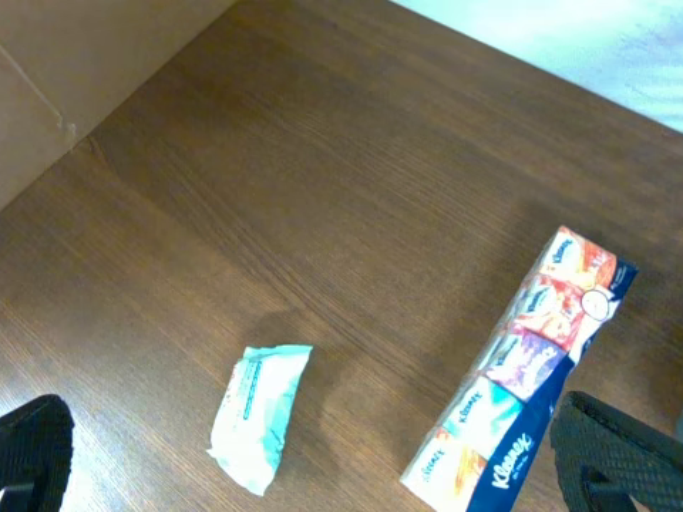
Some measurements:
The Euclidean distance from the gripper fingertips to the long Kleenex tissue pack near column 466, row 471 is 30.1 cm.
Distance from the claw tips to the small teal-and-white packet is estimated at 31.5 cm.
